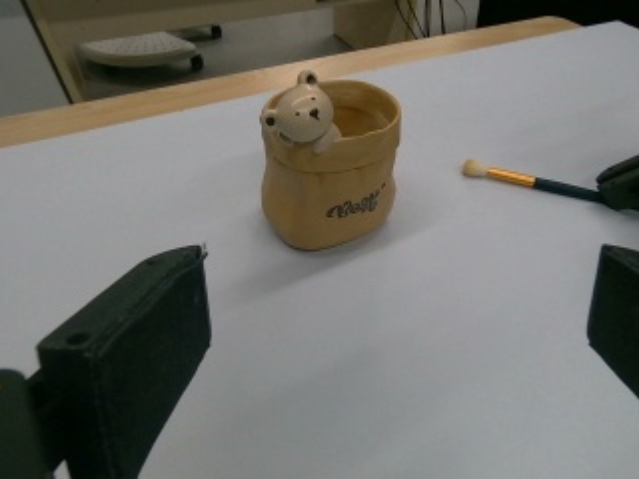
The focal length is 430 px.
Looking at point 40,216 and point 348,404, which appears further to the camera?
point 40,216

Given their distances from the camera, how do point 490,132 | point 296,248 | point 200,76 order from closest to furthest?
point 296,248
point 490,132
point 200,76

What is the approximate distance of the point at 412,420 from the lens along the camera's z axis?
19.2 cm

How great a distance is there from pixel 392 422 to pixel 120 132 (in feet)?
1.028

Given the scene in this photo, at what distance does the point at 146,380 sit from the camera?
72 mm

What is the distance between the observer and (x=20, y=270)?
26.2cm

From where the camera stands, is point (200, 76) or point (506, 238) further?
point (200, 76)

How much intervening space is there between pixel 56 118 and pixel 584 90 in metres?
0.517

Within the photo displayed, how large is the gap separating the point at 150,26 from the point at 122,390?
1.461 meters

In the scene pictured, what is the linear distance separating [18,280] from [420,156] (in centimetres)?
27.9

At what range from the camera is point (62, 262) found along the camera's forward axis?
266 mm

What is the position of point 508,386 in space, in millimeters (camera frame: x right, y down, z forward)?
(91, 71, 202)

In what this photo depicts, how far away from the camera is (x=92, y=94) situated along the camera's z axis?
1662 millimetres

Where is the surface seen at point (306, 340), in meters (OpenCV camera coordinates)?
(-0.006, 0.052, 0.224)

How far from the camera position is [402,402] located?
0.651 feet

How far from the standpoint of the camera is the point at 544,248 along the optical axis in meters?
0.267

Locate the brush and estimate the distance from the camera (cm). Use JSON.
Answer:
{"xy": [530, 182], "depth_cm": 30.7}

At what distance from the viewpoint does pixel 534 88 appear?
425 mm
